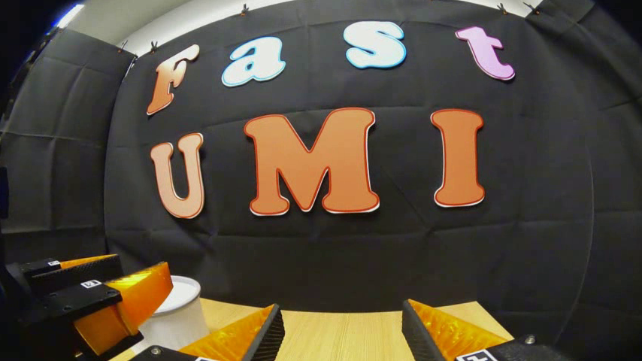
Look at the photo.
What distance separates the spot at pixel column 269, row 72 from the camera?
Approximately 25.6 inches
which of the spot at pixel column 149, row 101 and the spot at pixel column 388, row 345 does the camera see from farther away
The spot at pixel column 149, row 101
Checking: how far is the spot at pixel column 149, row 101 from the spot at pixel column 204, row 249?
Approximately 26.7 inches
